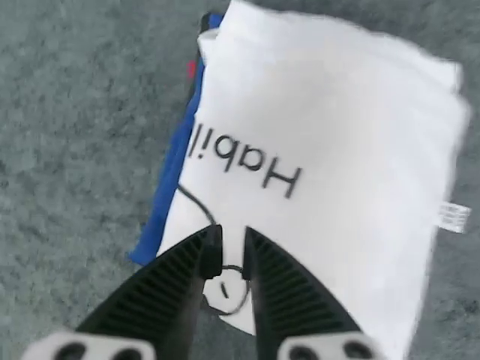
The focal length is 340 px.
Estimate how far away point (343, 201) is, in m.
0.20
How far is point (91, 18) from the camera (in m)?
0.26
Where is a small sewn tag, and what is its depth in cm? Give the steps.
Location: (451, 216)
Edges: (450, 231), (457, 205)
Size in pixels = sqrt((457 - 450)^2 + (231 - 205)^2) = 27 px
Physical size: about 2.2 cm
Depth = focal length * physical size / size in pixels = 340 * 2.2 / 27 = 27.7 cm
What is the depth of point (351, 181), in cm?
19.8
